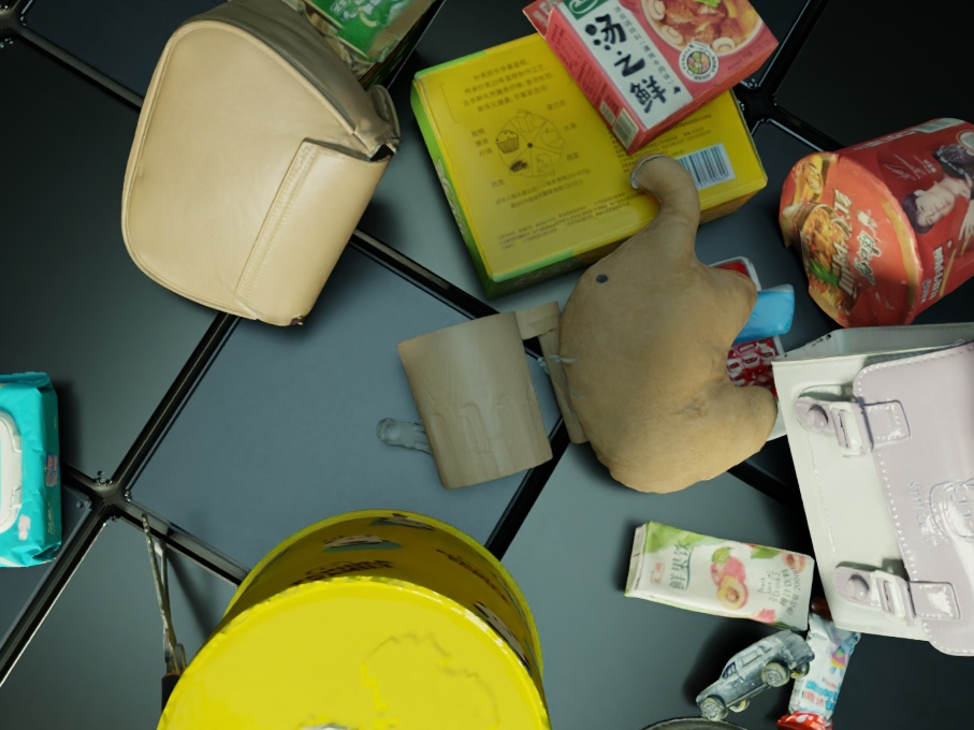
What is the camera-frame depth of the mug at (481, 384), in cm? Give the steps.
Edge pixels: (419, 419), (565, 376)
Real span across the line of sight ≈ 10.5 cm
Span in the image = √((565 − 419)² + (419 − 376)²) = 152 px
Focal length ≈ 990 px
Distance from the camera = focal length × real span ÷ span in the image = 990 × 10.5 ÷ 152 = 68.4 cm
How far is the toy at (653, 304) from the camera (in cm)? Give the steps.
Edge pixels: (632, 169), (717, 477)
Real span across the line of sight ≈ 21.3 cm
Span in the image = √((717 − 632)² + (477 − 169)²) = 320 px
Distance from the camera = focal length × real span ÷ span in the image = 990 × 21.3 ÷ 320 = 65.9 cm
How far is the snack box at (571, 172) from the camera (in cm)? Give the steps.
Edge pixels: (445, 197), (732, 92)
Real span across the line of sight ≈ 21.8 cm
Span in the image = √((732 − 445)² + (197 − 92)²) = 306 px
Distance from the camera = focal length × real span ÷ span in the image = 990 × 21.8 ÷ 306 = 70.5 cm
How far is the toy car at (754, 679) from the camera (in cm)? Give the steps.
Edge pixels: (697, 706), (807, 643)
Real span across the line of sight ≈ 8.7 cm
Span in the image = √((807 − 697)² + (706 − 643)²) = 127 px
Distance from the camera = focal length × real span ÷ span in the image = 990 × 8.7 ÷ 127 = 67.8 cm
